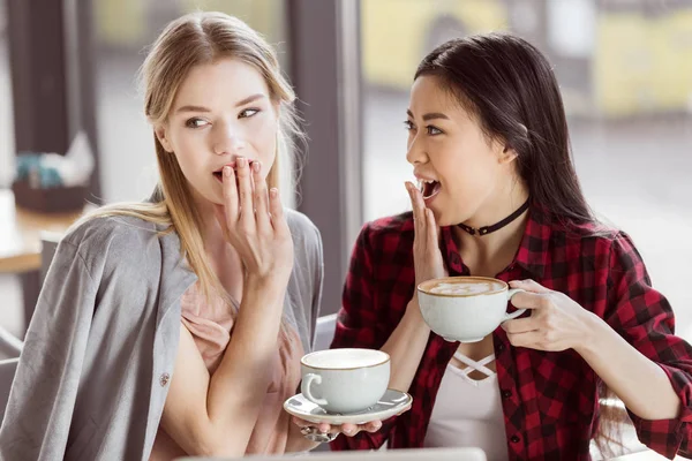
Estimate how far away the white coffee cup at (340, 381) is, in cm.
200.2
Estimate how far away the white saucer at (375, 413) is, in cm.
202.9
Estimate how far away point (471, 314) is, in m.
2.029
